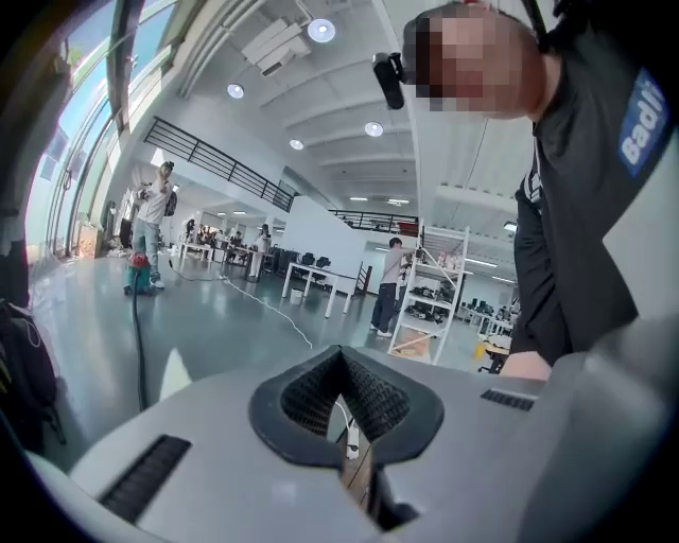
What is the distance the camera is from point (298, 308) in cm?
273.6

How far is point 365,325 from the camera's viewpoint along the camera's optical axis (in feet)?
8.913

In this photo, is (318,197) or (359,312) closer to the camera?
(359,312)

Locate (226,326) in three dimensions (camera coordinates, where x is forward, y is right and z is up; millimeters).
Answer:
(1416, -1171, -595)

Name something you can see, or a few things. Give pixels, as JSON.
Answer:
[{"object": "hose", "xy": [140, 351]}]

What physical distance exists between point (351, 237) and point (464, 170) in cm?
411.7

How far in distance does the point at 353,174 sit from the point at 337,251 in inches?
191.74

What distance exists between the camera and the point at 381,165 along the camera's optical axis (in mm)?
6547

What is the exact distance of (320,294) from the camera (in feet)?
14.872

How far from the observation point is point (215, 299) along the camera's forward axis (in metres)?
1.966

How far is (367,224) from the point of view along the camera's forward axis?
23.420ft

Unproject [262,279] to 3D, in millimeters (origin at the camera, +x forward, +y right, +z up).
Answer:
(4400, -2227, -302)

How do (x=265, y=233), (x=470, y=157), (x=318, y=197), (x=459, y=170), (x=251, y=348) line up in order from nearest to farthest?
(x=251, y=348) → (x=470, y=157) → (x=459, y=170) → (x=265, y=233) → (x=318, y=197)

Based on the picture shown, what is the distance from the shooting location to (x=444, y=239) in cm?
186.5

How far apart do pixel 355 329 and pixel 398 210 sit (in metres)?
9.062

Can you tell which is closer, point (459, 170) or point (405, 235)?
point (459, 170)

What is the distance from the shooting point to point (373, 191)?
8.816 meters

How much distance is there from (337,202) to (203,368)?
1081.7 cm
